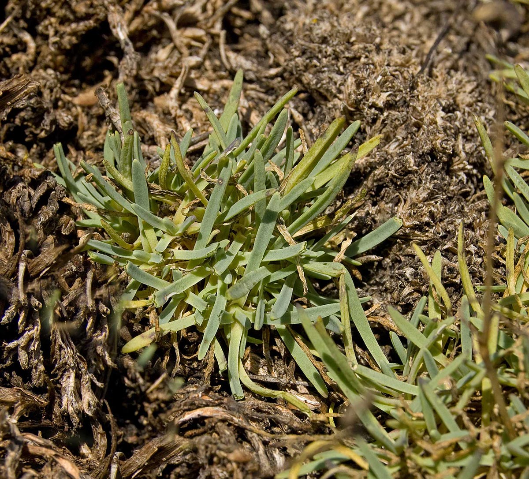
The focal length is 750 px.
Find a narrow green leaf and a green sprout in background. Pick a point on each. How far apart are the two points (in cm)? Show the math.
Narrow green leaf: pixel (365, 326), depth ≈ 17.8 cm
Green sprout in background: pixel (232, 235), depth ≈ 18.9 cm
Offset across the image ≈ 3.9 cm
Depth offset = 18.9 - 17.8 = 1.1 cm
Total distance = √(offset across the image² + depth offset²) = √(3.9² + 1.1²) = 4.1 cm
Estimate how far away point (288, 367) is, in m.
0.183
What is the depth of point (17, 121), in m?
0.212
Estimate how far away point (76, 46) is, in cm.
23.4
